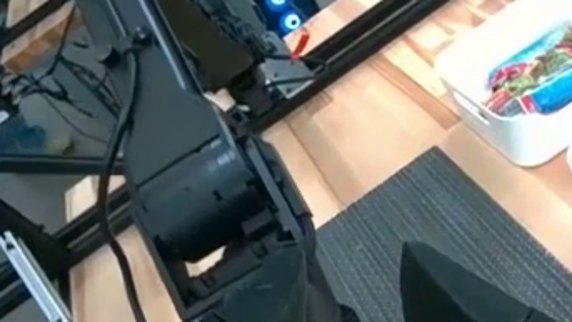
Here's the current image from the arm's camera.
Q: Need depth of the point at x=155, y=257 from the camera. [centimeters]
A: The distance between the lens and the point at x=155, y=257 is 28.2 centimeters.
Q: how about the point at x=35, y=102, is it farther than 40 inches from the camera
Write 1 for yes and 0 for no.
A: 1
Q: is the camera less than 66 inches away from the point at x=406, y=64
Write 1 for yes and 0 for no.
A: 1
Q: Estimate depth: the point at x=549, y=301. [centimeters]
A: The point at x=549, y=301 has a depth from the camera of 42.8 centimeters.
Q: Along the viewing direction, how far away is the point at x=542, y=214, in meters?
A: Seen from the camera, the point at x=542, y=214 lies at a depth of 0.480 meters.
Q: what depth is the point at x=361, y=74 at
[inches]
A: Along the camera's viewing axis, the point at x=361, y=74 is 29.3 inches out.
